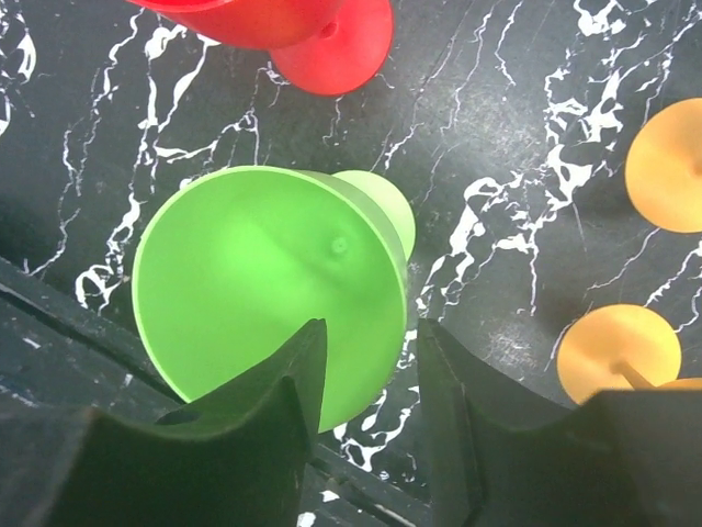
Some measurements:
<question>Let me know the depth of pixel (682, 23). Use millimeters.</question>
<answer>Close to 247 millimeters.</answer>
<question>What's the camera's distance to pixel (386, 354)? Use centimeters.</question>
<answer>Somewhere near 15.0 centimeters.</answer>
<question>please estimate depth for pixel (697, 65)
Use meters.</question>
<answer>0.250 meters from the camera.</answer>
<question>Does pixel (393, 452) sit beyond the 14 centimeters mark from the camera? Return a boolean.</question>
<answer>True</answer>
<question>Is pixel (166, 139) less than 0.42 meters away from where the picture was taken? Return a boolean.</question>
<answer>True</answer>
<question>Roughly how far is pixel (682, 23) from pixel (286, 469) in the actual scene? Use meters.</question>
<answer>roughly 0.299 meters</answer>
